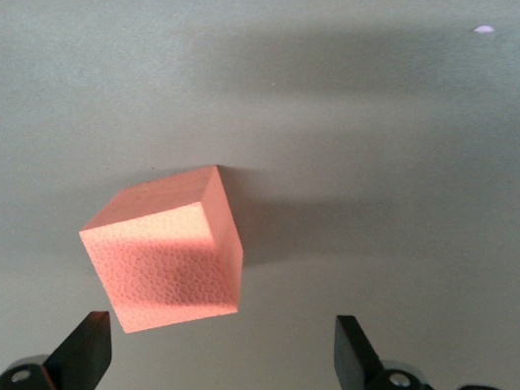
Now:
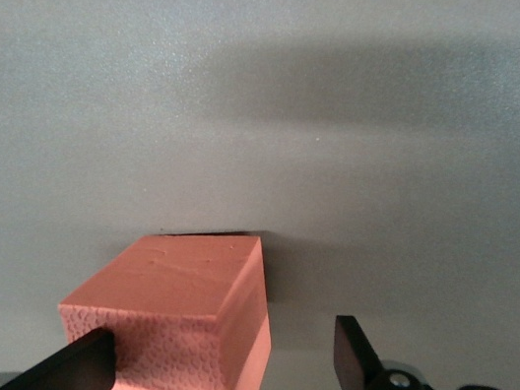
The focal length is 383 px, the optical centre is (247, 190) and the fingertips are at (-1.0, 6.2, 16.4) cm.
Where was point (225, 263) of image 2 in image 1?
[195, 181]
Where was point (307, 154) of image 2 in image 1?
[284, 115]
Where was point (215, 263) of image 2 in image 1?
[188, 183]
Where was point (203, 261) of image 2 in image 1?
[179, 185]
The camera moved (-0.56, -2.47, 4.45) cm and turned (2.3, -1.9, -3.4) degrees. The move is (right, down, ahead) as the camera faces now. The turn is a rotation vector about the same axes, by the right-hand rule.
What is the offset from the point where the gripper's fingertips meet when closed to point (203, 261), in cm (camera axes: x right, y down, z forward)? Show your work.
Same point in image 1: (179, 185)
Lens distortion: small
Corrected for the turn = (179, 185) rotated by (-2.3, 1.9, 3.4) degrees = (192, 197)
Disparity in y = 197 - 261 = -64 px
Pixels from centre = 197 - 190 = 7 px
Depth = (focal length * move down - pixels from centre * move ahead) / disparity = (383 * (-2.47) - 7 * 4.45) / (-64) = (-946.01 - 31.15) / (-64) = -977.16 / (-64) = 15.3 cm
Right of the camera = (x - centre x) * depth / focal length = (203 - 247) * 15.3 / 383 = -1.8 cm
Down from the camera = (y - centre y) * depth / focal length = (261 - 190) * 15.3 / 383 = 2.8 cm
From the fingertips = (right, down, depth) - fingertips = (-1.8, 2.8, 15.3) - (-1.0, 6.2, 16.4) = (-0.8, -3.4, -1.1) cm
Between the fingers? no
